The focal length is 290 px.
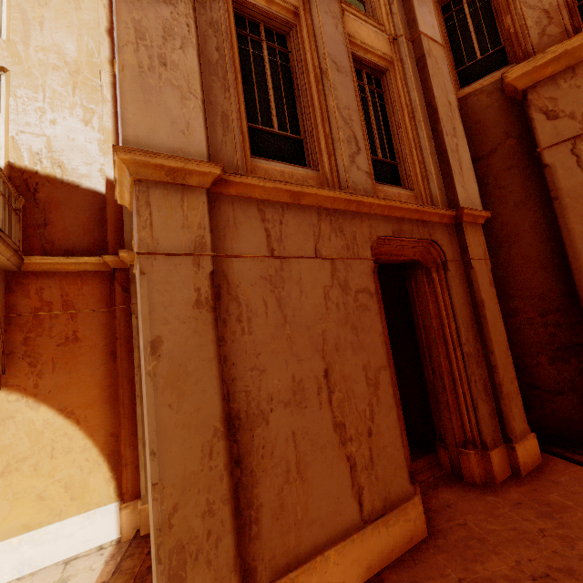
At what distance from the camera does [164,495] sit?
2363 millimetres

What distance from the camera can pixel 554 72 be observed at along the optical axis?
18.9 feet

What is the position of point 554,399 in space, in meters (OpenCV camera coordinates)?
(5.28, 2.17, 5.85)

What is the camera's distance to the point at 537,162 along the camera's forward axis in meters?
6.17

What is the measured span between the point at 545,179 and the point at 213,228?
6.90 metres

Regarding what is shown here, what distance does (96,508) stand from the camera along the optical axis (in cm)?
470

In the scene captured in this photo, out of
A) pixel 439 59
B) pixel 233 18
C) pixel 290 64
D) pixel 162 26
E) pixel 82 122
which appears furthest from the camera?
pixel 439 59

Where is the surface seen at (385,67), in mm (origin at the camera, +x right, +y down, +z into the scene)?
(1922, -4558, 5941)

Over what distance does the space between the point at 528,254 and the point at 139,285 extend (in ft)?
24.1

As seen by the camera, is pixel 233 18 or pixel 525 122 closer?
pixel 233 18

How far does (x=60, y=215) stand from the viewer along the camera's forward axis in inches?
207

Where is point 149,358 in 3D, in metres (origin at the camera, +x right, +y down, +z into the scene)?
(-1.22, 0.58, 2.51)

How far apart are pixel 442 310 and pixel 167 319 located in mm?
4540

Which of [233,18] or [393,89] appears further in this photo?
[393,89]

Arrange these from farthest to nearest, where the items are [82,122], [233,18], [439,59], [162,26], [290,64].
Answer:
[439,59] → [82,122] → [290,64] → [233,18] → [162,26]

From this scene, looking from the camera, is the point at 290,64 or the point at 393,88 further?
the point at 393,88

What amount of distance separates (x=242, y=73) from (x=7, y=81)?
4.56 meters

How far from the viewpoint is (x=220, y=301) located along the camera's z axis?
3.07 meters

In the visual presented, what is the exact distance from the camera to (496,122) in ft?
21.7

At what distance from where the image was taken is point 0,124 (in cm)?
520

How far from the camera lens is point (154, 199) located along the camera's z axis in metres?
2.78

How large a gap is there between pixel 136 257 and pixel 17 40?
6382 mm

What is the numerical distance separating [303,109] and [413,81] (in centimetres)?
282
